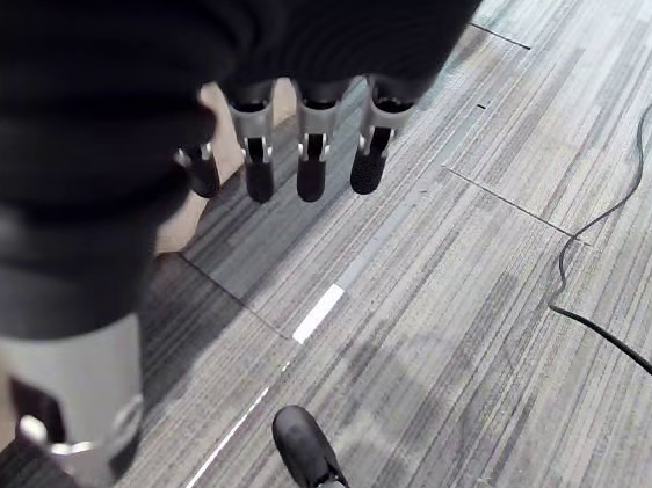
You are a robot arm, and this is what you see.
The depth of the spot at (x=644, y=300) is 66 cm.
distance from the spot at (x=314, y=372) to the spot at (x=179, y=402) is roughly 22 cm
Looking through the camera, the spot at (x=266, y=340) is about 59 cm away.
